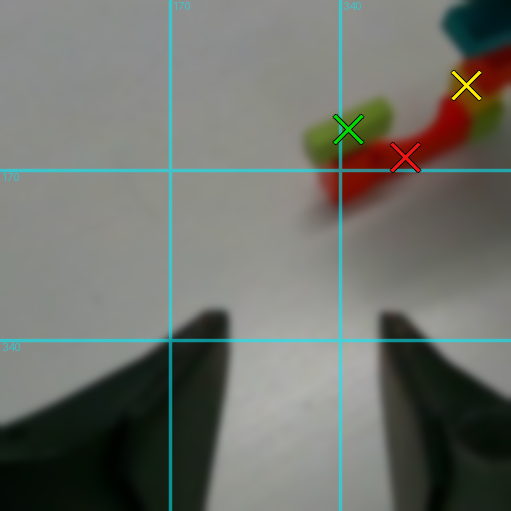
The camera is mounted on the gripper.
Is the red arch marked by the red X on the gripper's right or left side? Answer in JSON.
{"answer": "right"}
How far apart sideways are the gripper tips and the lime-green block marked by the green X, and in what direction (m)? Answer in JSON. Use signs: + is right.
{"right_m": 0.018}
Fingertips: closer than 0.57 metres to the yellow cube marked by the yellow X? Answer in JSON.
{"answer": true}
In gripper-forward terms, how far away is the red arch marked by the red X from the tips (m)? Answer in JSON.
{"answer_m": 0.214}
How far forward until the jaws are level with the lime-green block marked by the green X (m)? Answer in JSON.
{"answer_m": 0.183}
